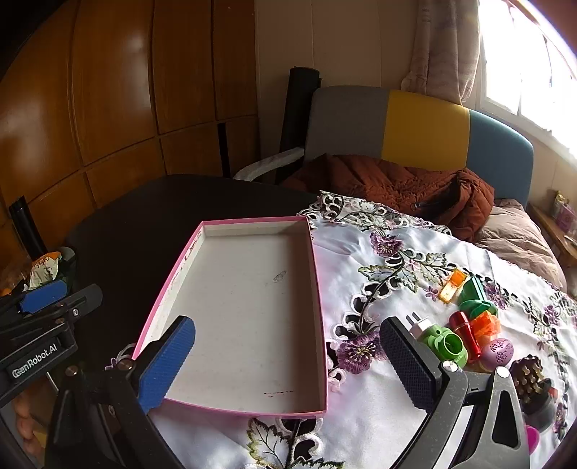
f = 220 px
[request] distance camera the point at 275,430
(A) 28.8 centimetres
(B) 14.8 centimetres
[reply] B
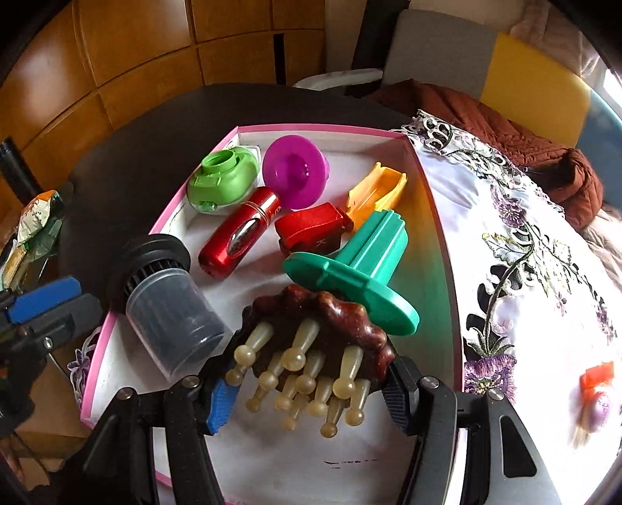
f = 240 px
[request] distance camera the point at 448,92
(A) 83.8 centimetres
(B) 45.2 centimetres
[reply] B
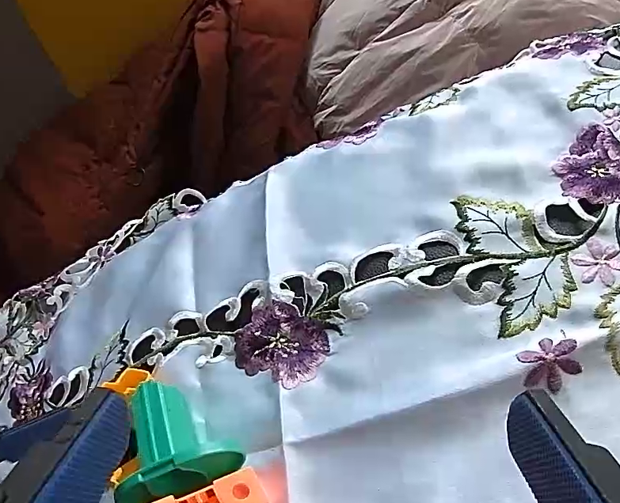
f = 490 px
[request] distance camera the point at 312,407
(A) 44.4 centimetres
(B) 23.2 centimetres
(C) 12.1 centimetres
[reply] B
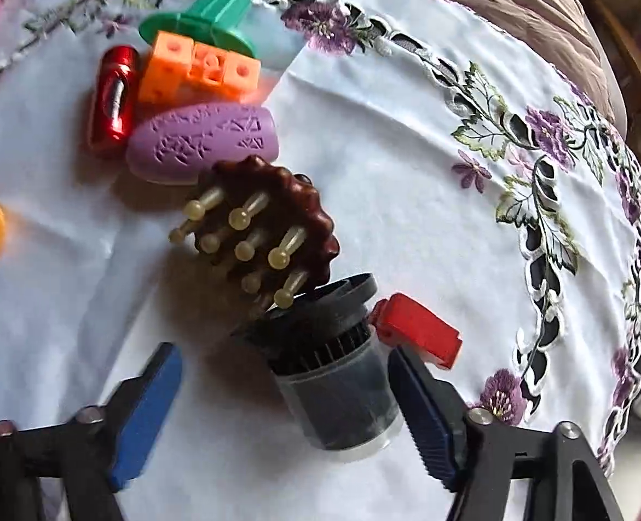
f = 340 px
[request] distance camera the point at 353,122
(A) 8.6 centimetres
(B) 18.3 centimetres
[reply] B
